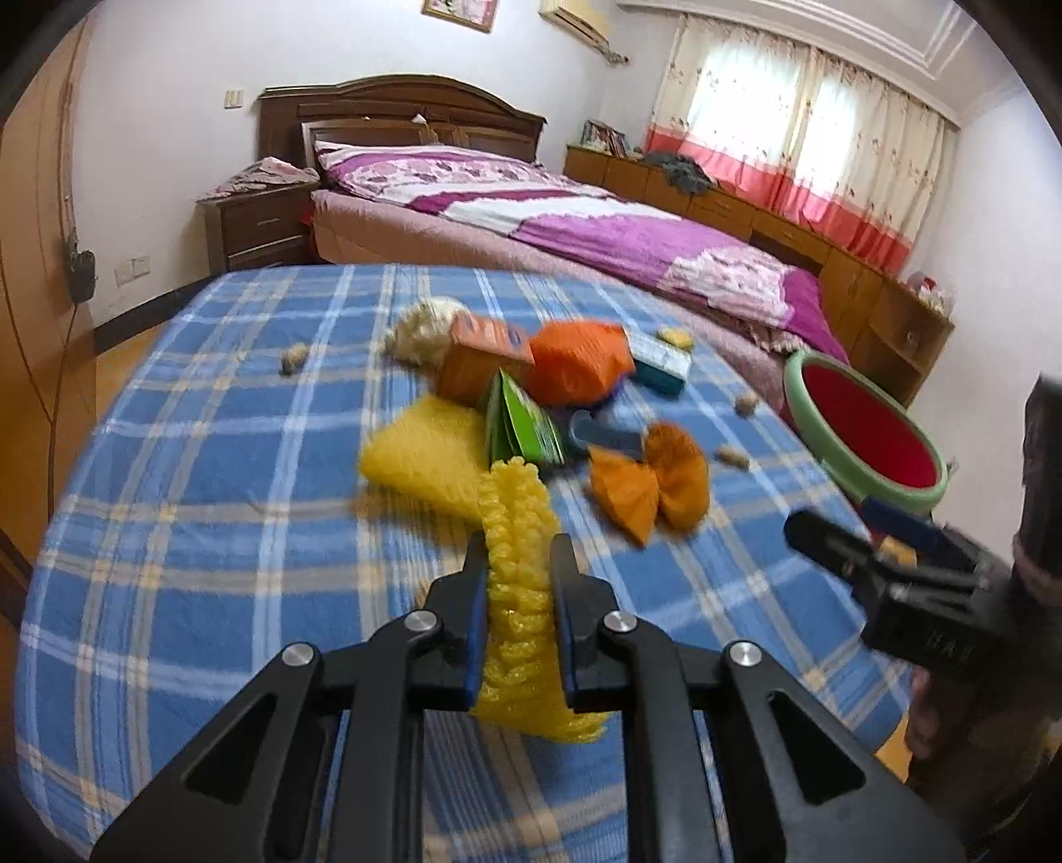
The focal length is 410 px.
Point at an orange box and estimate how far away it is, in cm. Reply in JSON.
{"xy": [488, 346], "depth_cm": 22.4}
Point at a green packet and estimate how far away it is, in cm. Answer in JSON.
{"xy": [522, 429], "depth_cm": 19.1}
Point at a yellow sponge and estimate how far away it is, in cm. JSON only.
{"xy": [522, 693], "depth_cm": 9.1}
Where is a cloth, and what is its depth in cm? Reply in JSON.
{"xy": [216, 532], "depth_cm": 14.9}
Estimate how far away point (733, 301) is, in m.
0.758
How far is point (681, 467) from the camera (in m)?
0.210
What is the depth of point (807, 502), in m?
0.251
